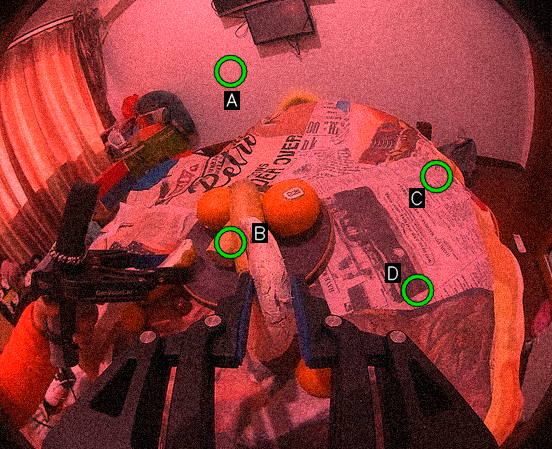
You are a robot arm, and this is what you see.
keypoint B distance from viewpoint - 22.7 centimetres
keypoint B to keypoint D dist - 20.1 centimetres
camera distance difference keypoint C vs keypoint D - 10.0 centimetres
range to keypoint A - 119.4 centimetres
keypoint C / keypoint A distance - 149.1 centimetres
